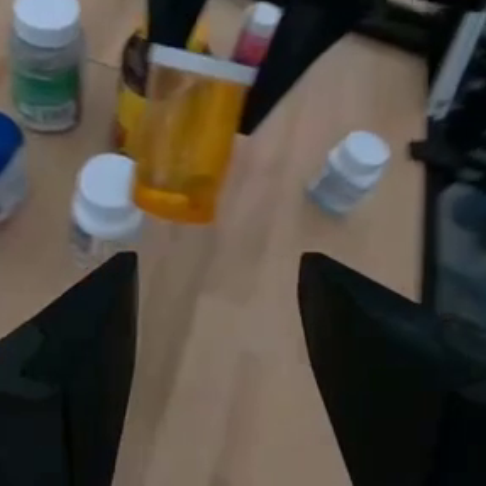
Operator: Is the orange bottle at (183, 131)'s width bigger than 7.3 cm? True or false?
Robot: False.
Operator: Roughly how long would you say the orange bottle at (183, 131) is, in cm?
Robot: Around 6.9 cm.
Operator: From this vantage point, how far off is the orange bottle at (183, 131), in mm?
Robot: Around 220 mm.
